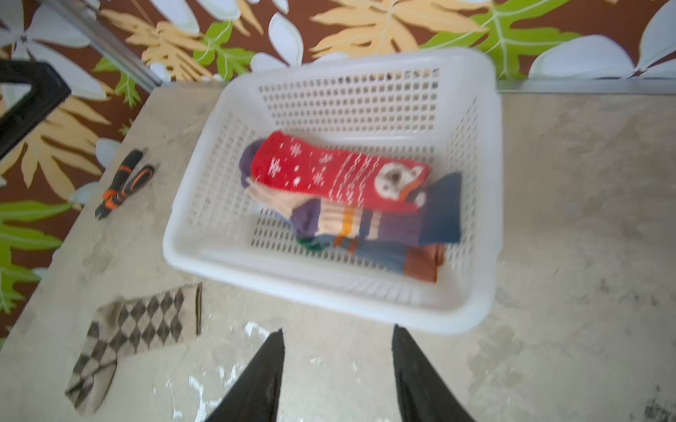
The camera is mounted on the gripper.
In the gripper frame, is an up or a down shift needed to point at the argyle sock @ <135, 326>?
Go down.
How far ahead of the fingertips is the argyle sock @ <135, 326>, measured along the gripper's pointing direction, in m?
Around 0.198 meters forward.
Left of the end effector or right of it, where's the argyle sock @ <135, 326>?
Left, no doubt.
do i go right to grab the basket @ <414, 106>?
Yes.
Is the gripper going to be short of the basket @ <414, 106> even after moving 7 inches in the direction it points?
Yes.
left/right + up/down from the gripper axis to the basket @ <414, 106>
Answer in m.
Go 0.101 meters right and 0.062 meters up.
